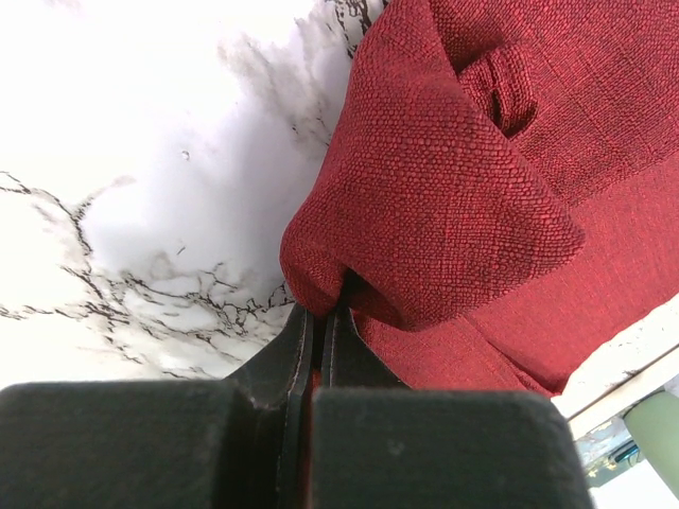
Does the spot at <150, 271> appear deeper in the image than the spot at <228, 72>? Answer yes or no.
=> yes
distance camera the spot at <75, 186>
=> 103 mm
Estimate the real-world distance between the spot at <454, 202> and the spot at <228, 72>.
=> 62 mm
